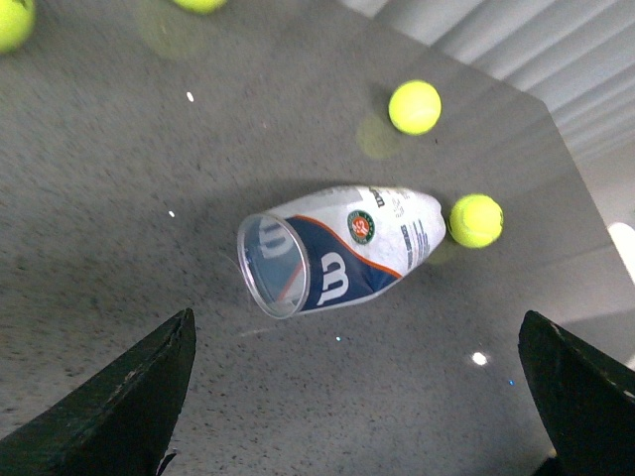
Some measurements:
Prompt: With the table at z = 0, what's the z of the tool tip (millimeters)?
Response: To bring its tips level with the table, the hand must descend 191 mm.

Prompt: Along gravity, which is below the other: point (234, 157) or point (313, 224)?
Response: Of point (234, 157) and point (313, 224), point (234, 157) is lower.

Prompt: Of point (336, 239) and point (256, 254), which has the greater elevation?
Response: Of point (336, 239) and point (256, 254), point (336, 239) is higher.

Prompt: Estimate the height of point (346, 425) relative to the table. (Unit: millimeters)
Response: Measured up from the table, point (346, 425) is at 0 mm.

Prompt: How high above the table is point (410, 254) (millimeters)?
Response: Relative to the table, the height of point (410, 254) is 69 mm.

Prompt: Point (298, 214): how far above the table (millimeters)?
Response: Measured up from the table, point (298, 214) is at 68 mm.

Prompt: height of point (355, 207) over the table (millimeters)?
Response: Measured up from the table, point (355, 207) is at 78 mm.

